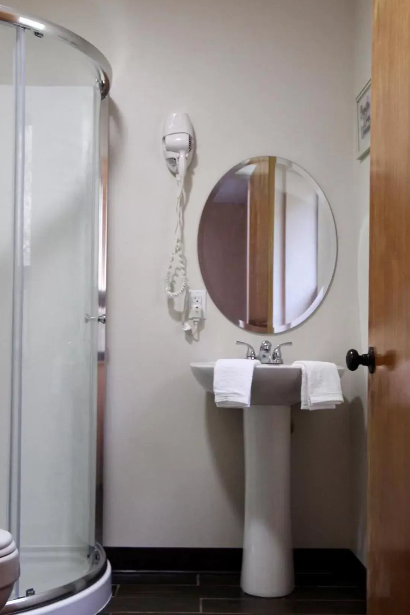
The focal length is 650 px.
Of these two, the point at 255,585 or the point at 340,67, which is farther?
the point at 340,67

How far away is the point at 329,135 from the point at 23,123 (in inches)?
51.1

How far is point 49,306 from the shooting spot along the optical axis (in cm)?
227

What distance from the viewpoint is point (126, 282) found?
9.05ft

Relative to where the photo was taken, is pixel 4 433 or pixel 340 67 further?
pixel 340 67

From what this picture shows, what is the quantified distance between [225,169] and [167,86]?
0.43 metres

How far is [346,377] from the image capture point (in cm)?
277

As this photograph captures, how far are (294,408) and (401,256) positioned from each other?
170cm

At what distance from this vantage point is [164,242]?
2772 mm

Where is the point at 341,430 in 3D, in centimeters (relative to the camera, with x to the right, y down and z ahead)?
(58, 52, 274)

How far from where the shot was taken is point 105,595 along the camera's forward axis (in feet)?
7.51

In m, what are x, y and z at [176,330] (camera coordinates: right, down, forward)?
(-0.12, 0.10, 2.74)

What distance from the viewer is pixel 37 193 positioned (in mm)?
2269

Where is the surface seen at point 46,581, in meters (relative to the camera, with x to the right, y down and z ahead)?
(-0.52, 0.90, 2.12)

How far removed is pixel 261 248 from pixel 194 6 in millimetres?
1078

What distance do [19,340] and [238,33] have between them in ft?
5.33

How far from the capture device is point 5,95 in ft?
7.20

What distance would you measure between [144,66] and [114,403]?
1431 millimetres

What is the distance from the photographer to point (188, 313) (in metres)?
2.75

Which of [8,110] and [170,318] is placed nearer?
[8,110]

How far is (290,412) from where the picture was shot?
251 centimetres
